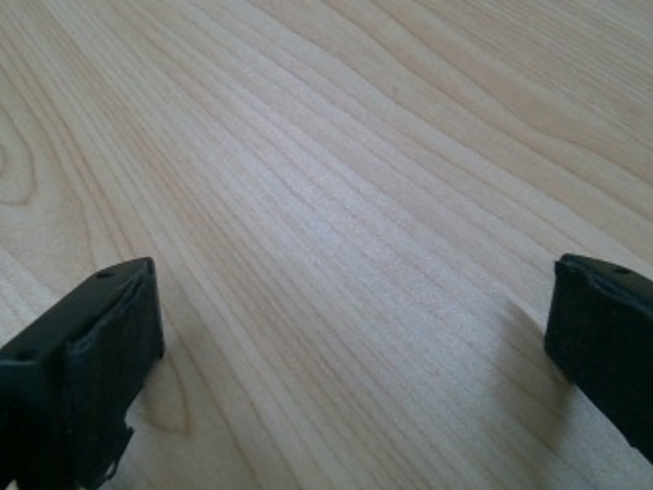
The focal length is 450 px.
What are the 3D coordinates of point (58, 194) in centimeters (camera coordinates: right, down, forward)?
(-7.2, -1.3, 11.5)

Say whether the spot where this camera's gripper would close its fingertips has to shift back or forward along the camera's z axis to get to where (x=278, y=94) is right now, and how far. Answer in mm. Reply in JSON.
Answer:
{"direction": "forward", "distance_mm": 22}

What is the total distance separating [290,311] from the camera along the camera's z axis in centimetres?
10.2

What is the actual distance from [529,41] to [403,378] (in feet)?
0.400

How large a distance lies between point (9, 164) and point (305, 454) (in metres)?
0.111

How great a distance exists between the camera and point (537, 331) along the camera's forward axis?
4.00 inches

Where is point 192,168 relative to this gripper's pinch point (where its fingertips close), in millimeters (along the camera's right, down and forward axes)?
(-42, -27, 8)

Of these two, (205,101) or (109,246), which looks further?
(205,101)

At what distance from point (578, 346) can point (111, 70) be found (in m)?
0.147

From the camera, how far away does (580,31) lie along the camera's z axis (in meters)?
0.152

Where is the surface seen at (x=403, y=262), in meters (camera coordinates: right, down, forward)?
(0.018, 0.004, 0.109)

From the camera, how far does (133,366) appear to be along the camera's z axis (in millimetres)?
69

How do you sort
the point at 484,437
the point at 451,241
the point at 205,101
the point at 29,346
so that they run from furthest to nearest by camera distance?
the point at 205,101, the point at 451,241, the point at 484,437, the point at 29,346

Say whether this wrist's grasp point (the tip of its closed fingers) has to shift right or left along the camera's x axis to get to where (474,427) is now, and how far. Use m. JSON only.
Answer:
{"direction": "right", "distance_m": 0.025}

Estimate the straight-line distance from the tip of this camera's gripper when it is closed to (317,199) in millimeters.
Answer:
21

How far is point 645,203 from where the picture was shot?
0.119m

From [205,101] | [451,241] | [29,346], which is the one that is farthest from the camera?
[205,101]

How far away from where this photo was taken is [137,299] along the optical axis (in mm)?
70

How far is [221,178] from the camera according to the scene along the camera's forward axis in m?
0.119

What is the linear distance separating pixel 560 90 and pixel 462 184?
0.051 meters

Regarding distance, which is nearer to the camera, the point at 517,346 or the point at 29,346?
the point at 29,346

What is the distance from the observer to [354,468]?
8.7 centimetres

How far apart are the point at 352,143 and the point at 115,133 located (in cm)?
6.8

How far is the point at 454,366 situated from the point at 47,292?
0.311 ft

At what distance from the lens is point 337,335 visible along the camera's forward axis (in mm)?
100

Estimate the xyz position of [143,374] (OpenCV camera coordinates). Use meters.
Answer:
(-0.031, 0.022, 0.075)
